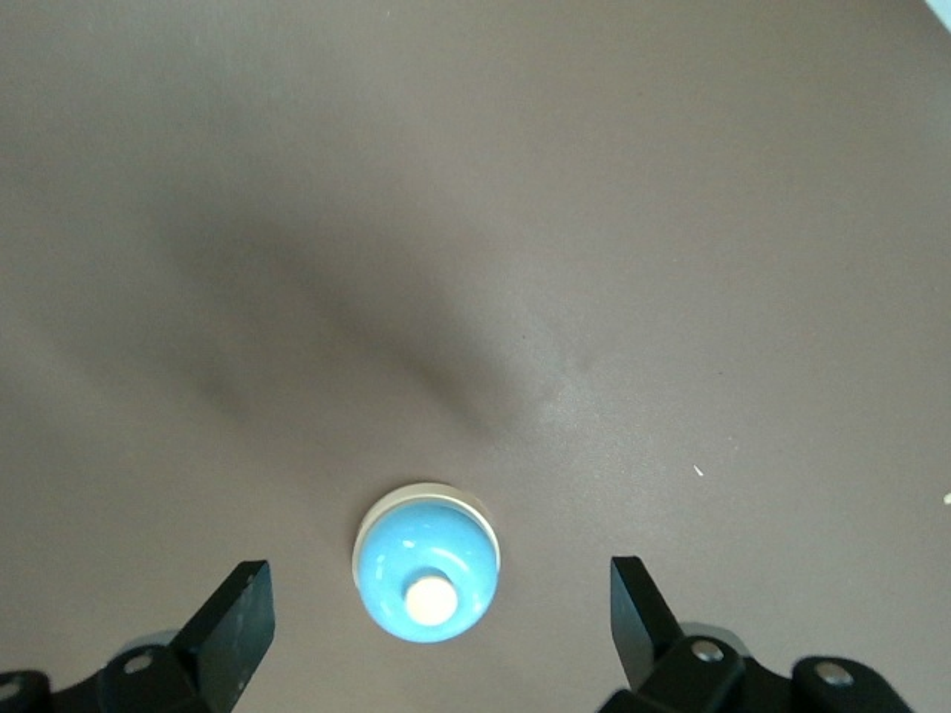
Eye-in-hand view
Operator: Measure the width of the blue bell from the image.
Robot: Maybe 6.0cm.
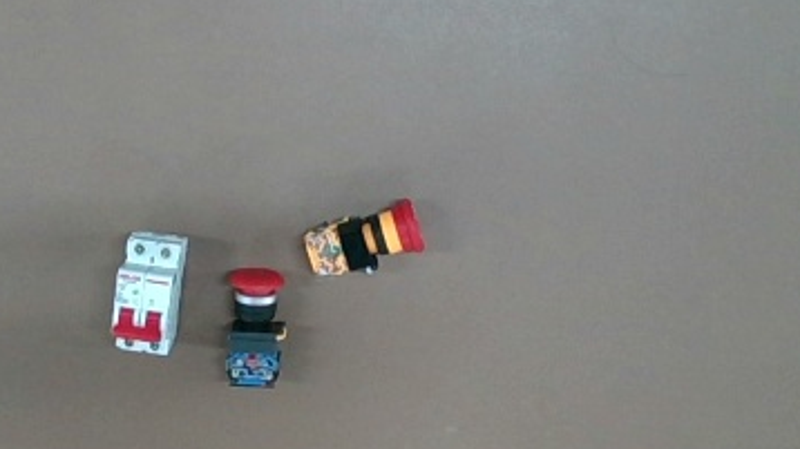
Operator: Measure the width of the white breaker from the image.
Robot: Maybe 4.1cm.
